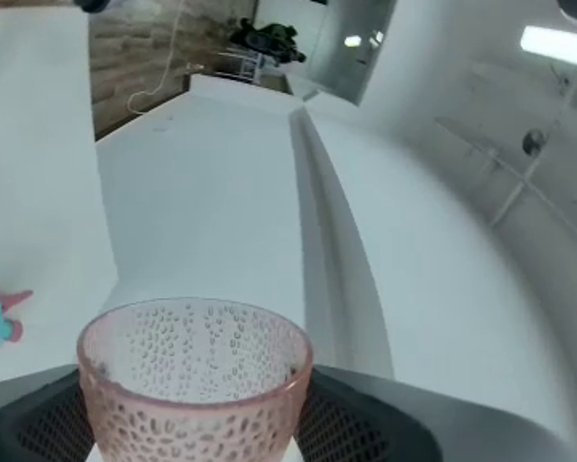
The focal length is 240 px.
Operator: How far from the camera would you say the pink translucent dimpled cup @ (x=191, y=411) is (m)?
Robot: roughly 0.043 metres
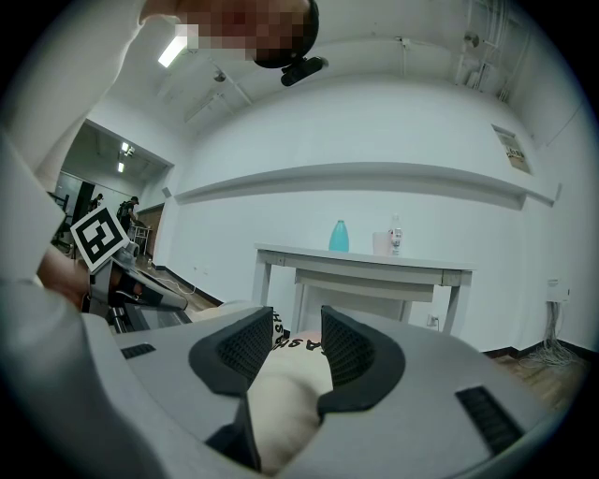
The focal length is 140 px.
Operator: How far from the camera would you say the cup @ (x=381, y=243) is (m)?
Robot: roughly 0.487 metres
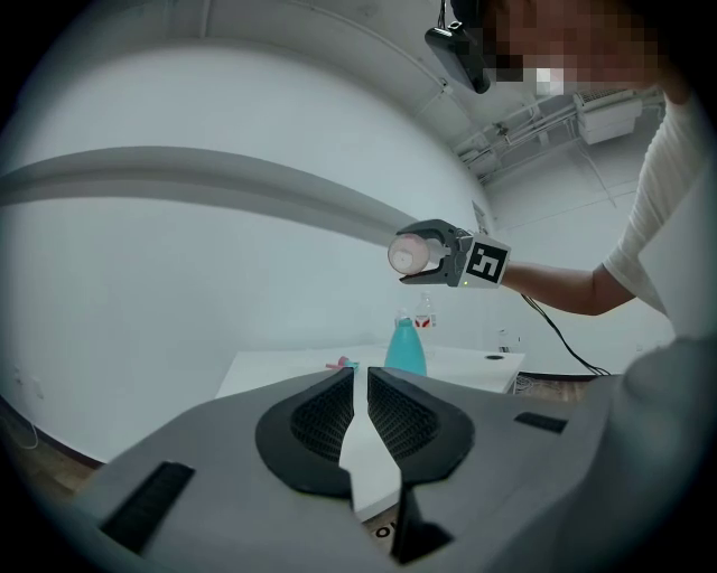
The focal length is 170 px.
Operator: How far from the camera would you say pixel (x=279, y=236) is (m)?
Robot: roughly 0.673 metres
